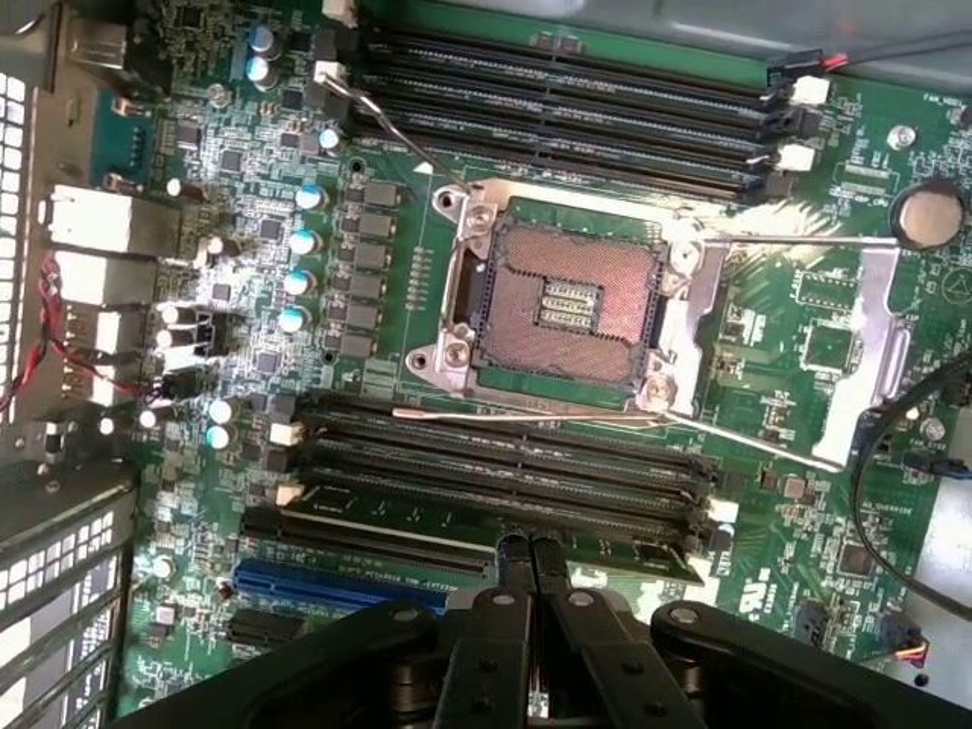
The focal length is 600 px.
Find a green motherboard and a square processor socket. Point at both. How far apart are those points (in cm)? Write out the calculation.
Green motherboard: pixel (778, 330), depth ≈ 20.5 cm
Square processor socket: pixel (568, 312), depth ≈ 20.6 cm
Gap in the image plane ≈ 7.3 cm
Depth gap = 20.6 − 20.5 = 0.1 cm
Straight-line distance = √(gap in the image plane² + depth gap²) = √(7.3² + 0.1²) = 7.3 cm
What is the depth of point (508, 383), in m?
0.21
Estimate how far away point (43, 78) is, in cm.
16.9
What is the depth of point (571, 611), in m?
0.10
